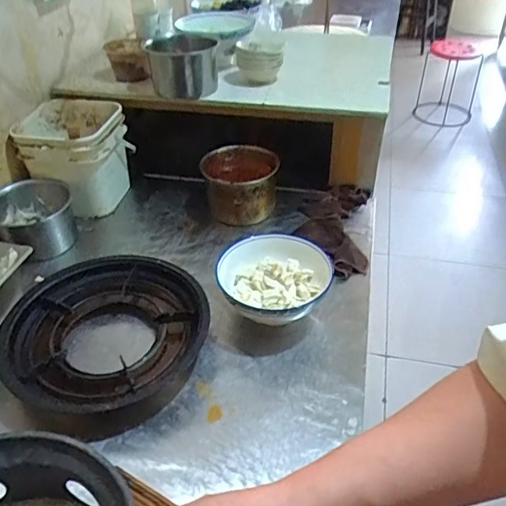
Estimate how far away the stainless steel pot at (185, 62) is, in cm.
116.1
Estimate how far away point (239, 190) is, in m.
1.097
